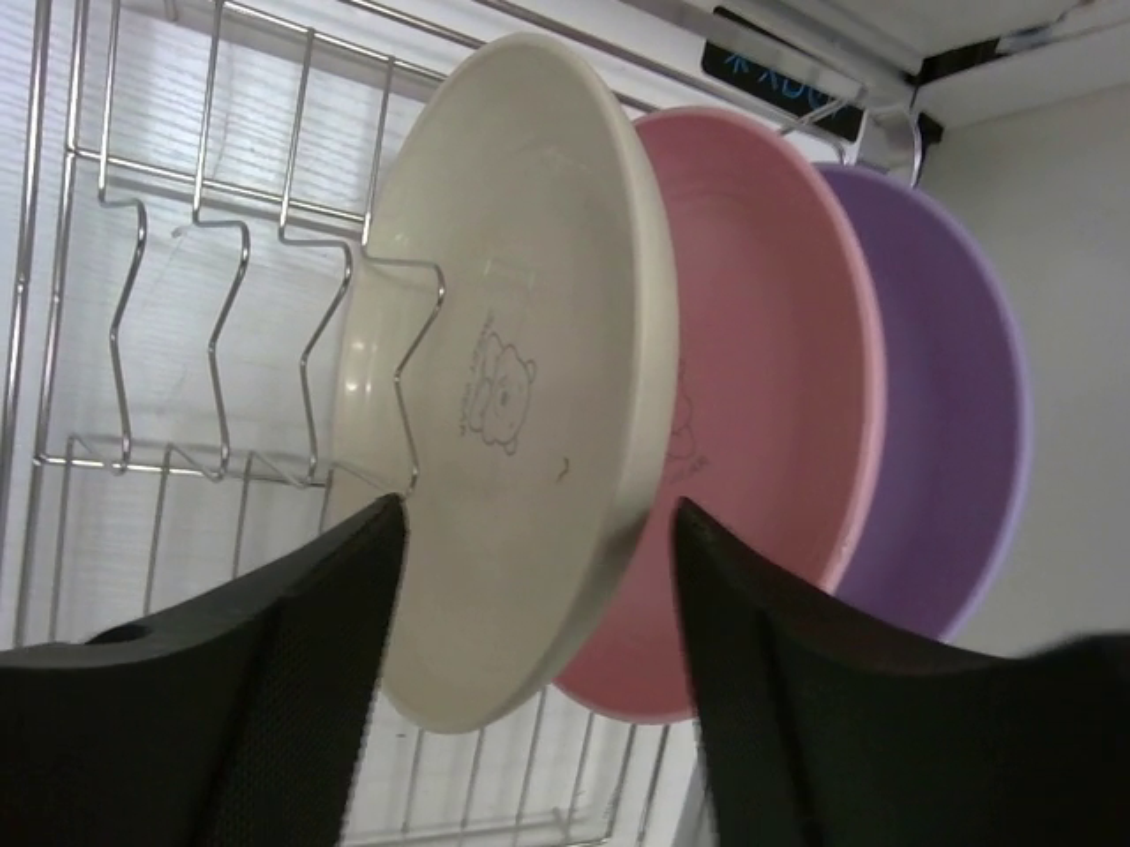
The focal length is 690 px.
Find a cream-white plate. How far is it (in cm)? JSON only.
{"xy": [539, 380], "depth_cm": 19.7}
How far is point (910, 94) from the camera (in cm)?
42.3
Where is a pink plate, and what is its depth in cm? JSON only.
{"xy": [774, 445], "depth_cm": 19.5}
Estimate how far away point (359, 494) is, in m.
0.27
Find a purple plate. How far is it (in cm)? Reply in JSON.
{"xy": [943, 516], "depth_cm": 19.9}
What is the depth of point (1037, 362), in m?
0.38
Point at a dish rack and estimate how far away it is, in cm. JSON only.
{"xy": [209, 142], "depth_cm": 26.6}
